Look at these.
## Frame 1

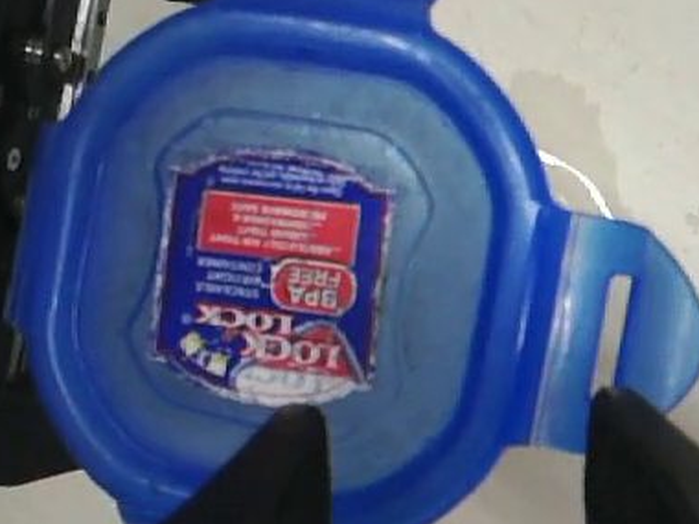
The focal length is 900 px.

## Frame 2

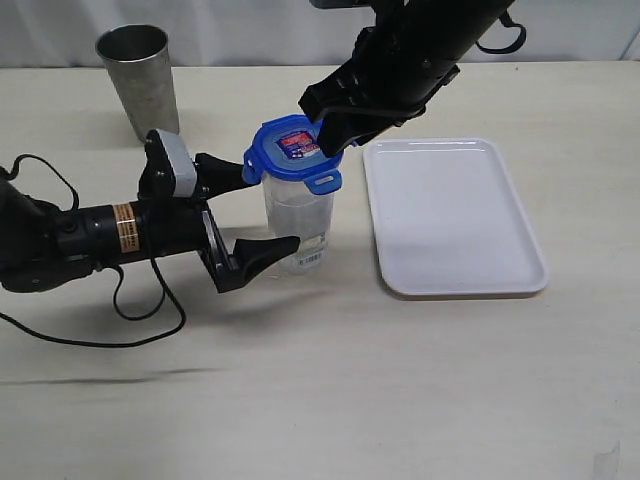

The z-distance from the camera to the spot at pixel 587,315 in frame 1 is 13.7 cm.
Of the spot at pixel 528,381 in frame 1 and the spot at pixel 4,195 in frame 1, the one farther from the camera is the spot at pixel 4,195 in frame 1.
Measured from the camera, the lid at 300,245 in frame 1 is 14.4 cm away.
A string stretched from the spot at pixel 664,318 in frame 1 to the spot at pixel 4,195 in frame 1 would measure 12.0 cm.
